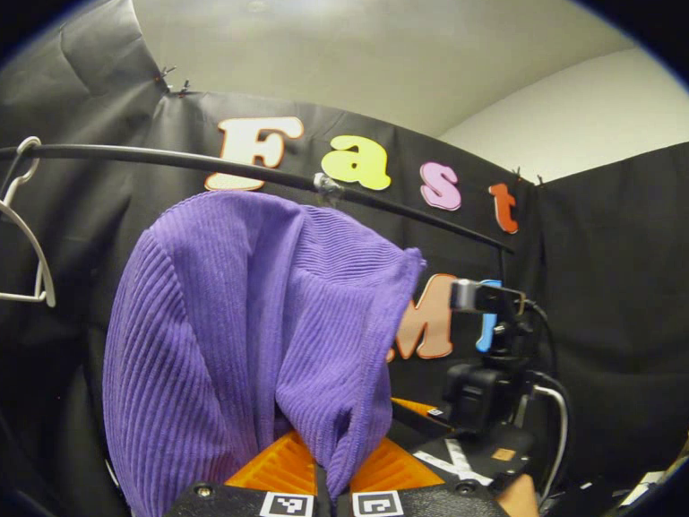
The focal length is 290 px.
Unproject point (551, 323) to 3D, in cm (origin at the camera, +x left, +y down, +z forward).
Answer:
(-68.6, 22.3, 73.9)

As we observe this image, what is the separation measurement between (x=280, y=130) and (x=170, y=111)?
0.406m

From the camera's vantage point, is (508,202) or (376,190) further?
(508,202)

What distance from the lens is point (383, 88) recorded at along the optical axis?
1.743m

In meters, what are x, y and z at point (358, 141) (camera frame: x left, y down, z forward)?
(-0.052, -0.448, 0.887)

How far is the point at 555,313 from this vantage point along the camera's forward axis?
745 mm

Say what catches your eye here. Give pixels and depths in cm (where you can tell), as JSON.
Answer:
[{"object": "black rail", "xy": [161, 158], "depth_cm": 22.1}, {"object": "purple jacket", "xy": [247, 340]}]

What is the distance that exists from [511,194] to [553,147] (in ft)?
2.196

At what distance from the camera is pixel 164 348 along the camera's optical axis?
3.27 inches

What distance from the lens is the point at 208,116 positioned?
74.3cm

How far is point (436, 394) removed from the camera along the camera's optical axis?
0.723 metres

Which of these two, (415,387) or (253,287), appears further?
(415,387)

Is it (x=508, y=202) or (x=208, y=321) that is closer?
(x=208, y=321)

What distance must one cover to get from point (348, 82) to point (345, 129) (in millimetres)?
1238

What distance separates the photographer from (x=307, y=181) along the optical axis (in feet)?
1.004

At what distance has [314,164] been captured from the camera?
31.25 inches

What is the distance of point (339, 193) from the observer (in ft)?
1.083

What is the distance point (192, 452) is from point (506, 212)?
1.257 metres
